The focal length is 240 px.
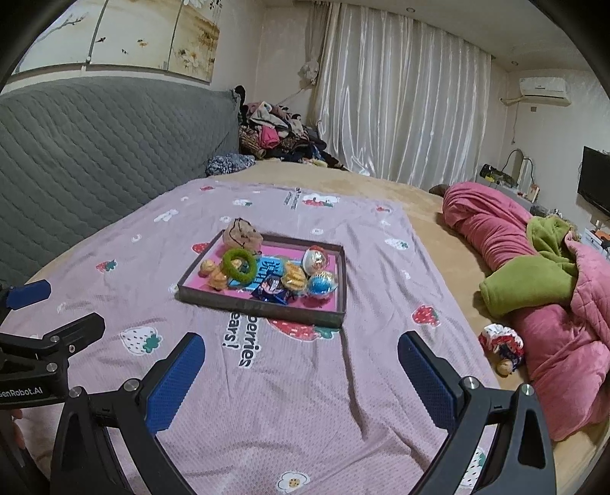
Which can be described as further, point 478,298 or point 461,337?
point 478,298

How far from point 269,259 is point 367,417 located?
0.381m

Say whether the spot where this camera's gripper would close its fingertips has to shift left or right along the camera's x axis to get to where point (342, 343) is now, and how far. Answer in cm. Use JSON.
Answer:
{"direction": "right", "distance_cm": 6.1}

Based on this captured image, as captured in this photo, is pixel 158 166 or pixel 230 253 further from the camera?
pixel 158 166

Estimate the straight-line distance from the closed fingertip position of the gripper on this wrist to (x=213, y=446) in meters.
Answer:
0.195

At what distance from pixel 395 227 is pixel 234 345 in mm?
649

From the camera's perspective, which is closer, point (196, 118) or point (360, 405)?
point (360, 405)

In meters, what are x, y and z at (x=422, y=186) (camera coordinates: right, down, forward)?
(1.462, -0.975, 2.491)

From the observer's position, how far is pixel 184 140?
984 millimetres

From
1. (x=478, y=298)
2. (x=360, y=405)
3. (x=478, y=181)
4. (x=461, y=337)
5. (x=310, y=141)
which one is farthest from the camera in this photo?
(x=478, y=181)

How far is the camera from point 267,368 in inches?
11.53

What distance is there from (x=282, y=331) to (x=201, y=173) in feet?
3.887

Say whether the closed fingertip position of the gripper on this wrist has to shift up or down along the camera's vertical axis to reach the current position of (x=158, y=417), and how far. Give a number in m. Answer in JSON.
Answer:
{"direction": "down", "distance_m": 0.017}

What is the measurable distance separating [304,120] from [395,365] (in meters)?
2.716

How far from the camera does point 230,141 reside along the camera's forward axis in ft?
4.875

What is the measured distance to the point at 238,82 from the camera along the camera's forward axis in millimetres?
1735

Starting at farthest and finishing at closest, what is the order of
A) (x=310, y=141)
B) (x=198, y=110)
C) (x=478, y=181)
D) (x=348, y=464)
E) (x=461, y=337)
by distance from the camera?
(x=478, y=181)
(x=310, y=141)
(x=198, y=110)
(x=461, y=337)
(x=348, y=464)

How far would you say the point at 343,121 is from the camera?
2.160m

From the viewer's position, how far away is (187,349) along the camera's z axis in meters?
0.092

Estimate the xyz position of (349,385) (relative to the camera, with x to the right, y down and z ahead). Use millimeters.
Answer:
(62, 158, 278)

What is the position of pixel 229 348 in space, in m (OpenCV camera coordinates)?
(-0.107, 0.120, 0.315)

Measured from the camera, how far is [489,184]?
201.0 centimetres

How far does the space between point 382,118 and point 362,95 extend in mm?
342

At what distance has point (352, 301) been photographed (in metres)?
0.432

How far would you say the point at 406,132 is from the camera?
7.091ft

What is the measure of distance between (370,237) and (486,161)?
3.001 metres

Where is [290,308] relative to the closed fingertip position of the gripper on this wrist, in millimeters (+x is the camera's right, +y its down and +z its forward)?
(-21, 33, 244)
